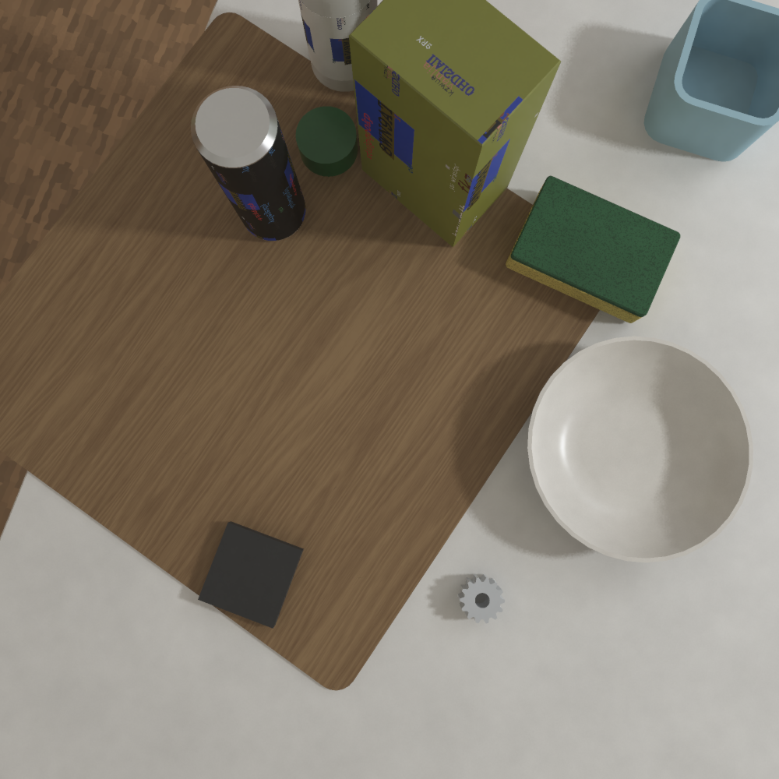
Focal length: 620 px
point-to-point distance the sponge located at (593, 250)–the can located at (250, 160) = 26 cm
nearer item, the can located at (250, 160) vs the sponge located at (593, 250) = The can
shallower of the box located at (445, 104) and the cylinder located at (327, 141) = The box
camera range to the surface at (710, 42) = 51 cm
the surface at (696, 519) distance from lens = 46 cm
